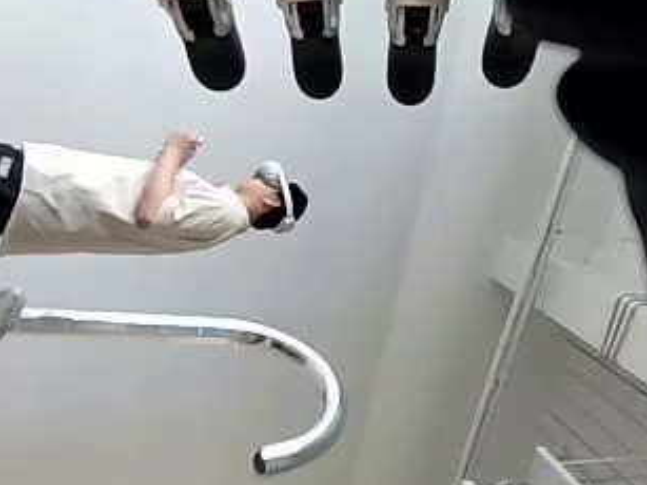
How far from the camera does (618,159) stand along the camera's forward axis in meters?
0.066

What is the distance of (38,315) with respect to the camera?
59.8 centimetres

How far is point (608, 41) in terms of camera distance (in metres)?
0.057

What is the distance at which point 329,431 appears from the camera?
22.59 inches
